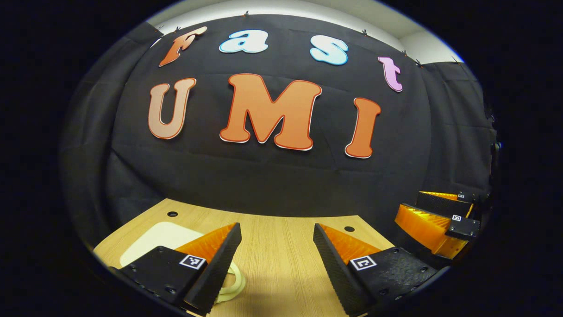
the black cloth wall near x=269, y=177 ↔ the spot at x=384, y=112 distance (mm): 688
shallower of the spot at x=301, y=94 and the black cloth wall near x=269, y=177: spot at x=301, y=94
camera depth of the spot at x=177, y=144 (mm): 565
relative depth the spot at x=384, y=112 wrt the spot at x=189, y=70 (mm): 123
depth of the spot at x=192, y=145 (mm): 575
depth to the spot at x=272, y=236 (mm): 549
3D distance between the spot at x=177, y=144 and the spot at x=301, y=94 (mm): 606
depth reading for the spot at x=196, y=143 (mm): 573
